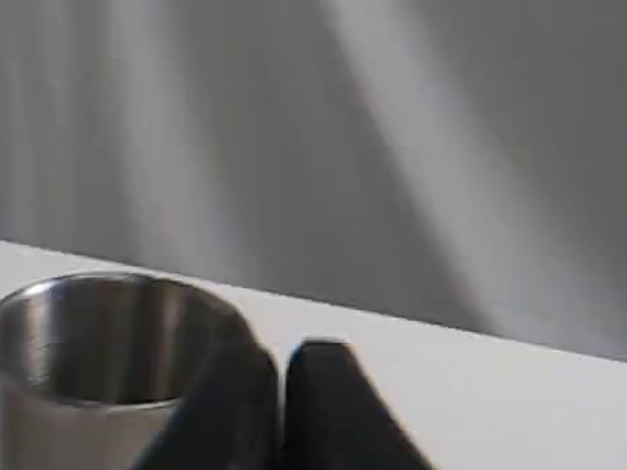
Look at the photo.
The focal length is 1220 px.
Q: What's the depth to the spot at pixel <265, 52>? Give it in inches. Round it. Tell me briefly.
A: Looks like 40 inches.
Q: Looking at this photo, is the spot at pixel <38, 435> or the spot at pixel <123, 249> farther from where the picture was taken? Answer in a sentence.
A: I'd go with the spot at pixel <123, 249>.
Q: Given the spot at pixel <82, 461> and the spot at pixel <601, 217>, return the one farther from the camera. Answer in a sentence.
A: The spot at pixel <601, 217> is deeper.
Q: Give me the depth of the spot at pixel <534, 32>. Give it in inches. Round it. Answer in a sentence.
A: It's roughly 38 inches from the lens.
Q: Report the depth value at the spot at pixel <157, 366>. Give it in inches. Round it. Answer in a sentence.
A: The spot at pixel <157, 366> sits about 17 inches away.
